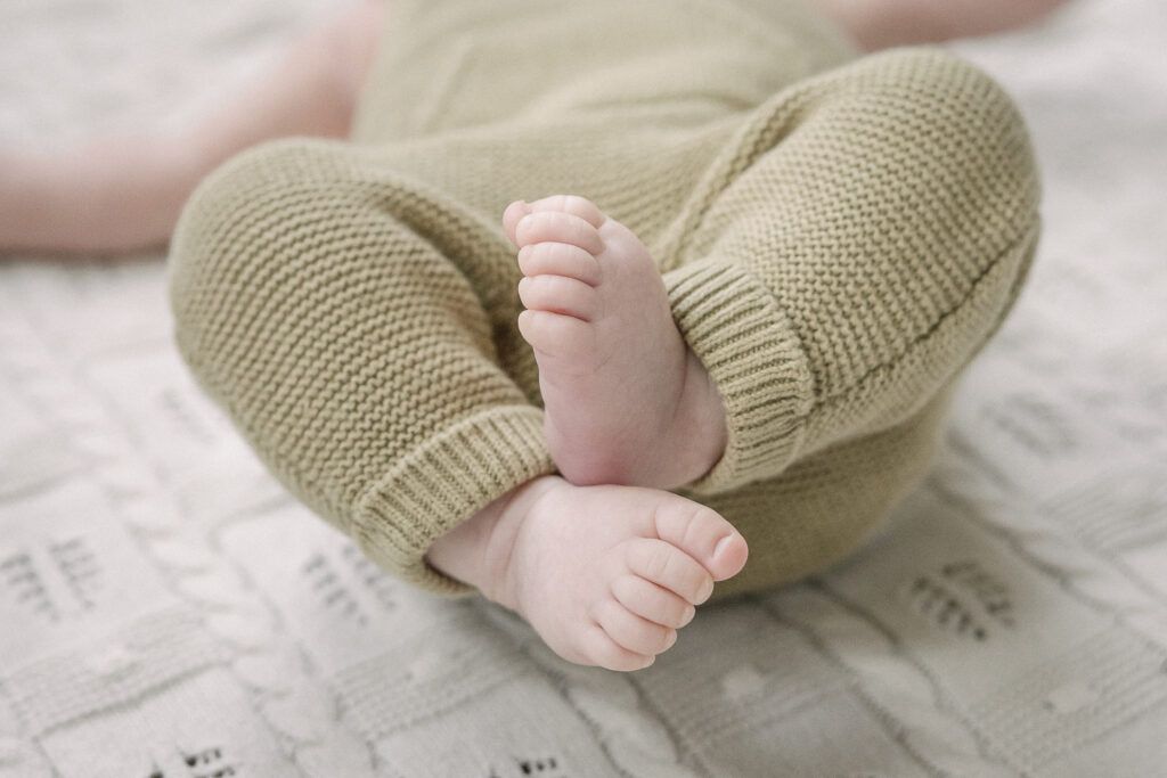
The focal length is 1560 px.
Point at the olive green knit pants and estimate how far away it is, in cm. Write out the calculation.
Pixel: (737, 243)
Opposite edges: (184, 347), (1029, 248)
Apparent size = sqrt((1029 - 184)^2 + (347 - 248)^2) = 851 px
True size: about 23.0 cm
Depth = focal length * true size / apparent size = 1560 * 23.0 / 851 = 42.2 cm
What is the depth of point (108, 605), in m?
0.454
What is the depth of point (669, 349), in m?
0.397
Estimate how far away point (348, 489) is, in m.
0.410
